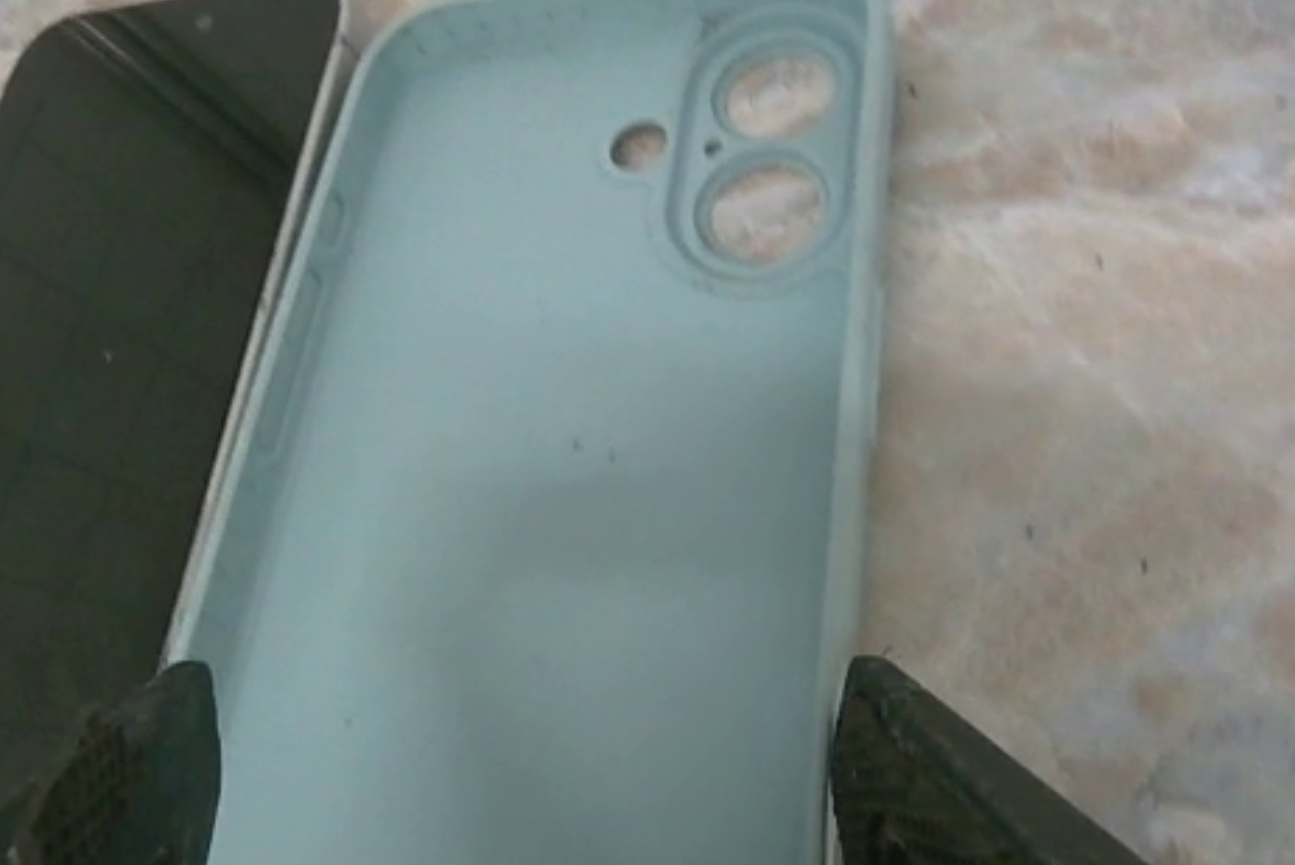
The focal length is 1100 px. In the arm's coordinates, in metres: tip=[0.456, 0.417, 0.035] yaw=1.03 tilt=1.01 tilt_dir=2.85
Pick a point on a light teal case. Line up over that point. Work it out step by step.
Light teal case: pixel (524, 586)
Where the gripper would land: (608, 754)
Error right in the picture ~ -0.010 m
Error up in the picture ~ 0.019 m
Picture right, in the arm's axes = (cos(yaw), sin(yaw)) = (cos(1.03), sin(1.03)) = (0.515, 0.857)
Picture up, in the arm's axes = (-sin(yaw), cos(yaw)) = (-0.857, 0.515)
Move = error right * picture right + error up * picture up = -0.010 * (0.515, 0.857) + 0.019 * (-0.857, 0.515) = (-0.021, 0.001) m
Goal = tip + move = (0.456, 0.417) + (-0.021, 0.001) = (0.435, 0.418) m
Distance to move = sqrt((-0.021)**2 + 0.001**2) = 0.021 m
Lined up before moving (within 0.02 m)? 0.021 >= 0.02, so no
